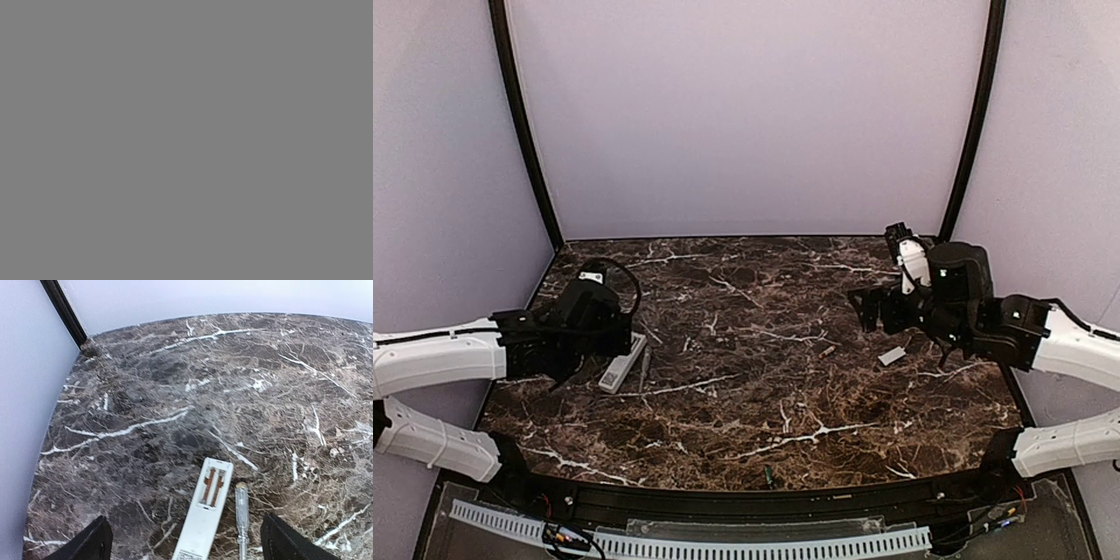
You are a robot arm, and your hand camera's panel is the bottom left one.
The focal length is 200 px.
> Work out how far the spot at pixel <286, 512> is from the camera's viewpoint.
About 8.2 inches from the camera.
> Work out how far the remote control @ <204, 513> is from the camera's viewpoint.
About 8.1 inches from the camera.
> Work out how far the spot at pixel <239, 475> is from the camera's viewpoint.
About 9.6 inches from the camera.
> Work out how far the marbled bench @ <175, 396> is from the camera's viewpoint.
About 12.7 inches from the camera.
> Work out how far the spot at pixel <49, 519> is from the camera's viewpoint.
About 9.3 inches from the camera.
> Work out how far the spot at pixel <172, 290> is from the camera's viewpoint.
About 16.5 inches from the camera.
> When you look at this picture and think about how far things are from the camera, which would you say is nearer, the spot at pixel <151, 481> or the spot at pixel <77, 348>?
The spot at pixel <151, 481> is the nearer one.
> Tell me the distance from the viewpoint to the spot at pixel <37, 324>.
Looks like 13.5 inches.
